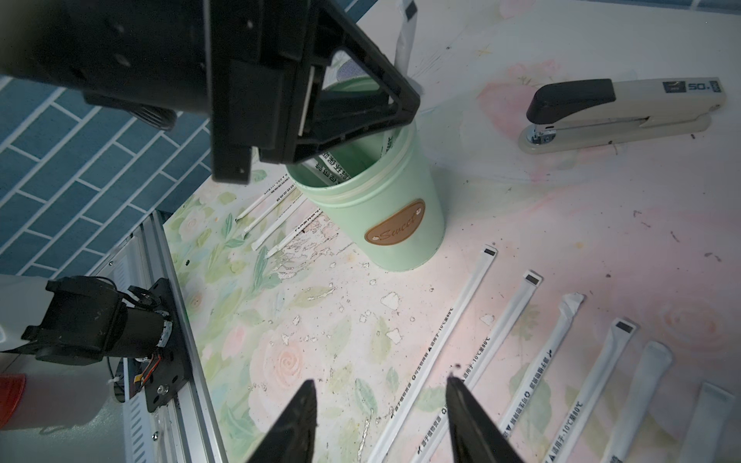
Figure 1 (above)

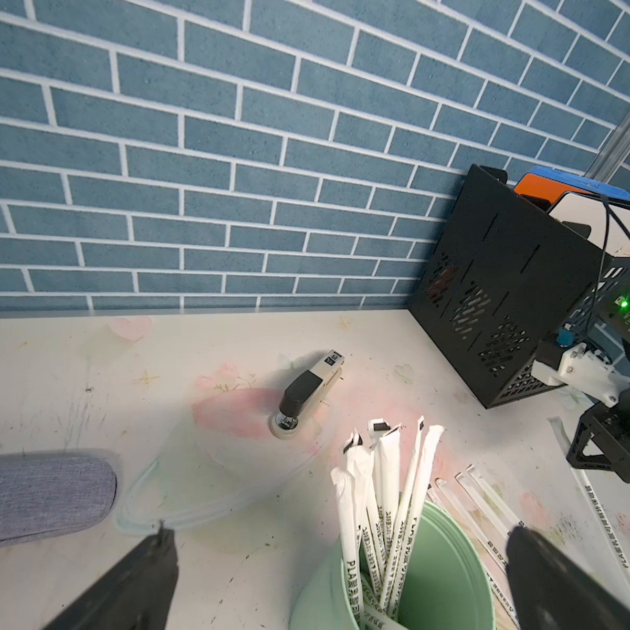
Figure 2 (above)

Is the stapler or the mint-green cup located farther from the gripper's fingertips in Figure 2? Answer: stapler
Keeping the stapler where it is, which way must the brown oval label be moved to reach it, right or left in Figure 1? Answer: right
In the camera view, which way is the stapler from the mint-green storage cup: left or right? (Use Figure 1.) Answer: right
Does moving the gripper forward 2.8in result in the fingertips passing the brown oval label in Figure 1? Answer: no
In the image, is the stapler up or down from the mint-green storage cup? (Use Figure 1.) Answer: up
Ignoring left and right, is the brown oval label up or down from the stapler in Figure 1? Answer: down
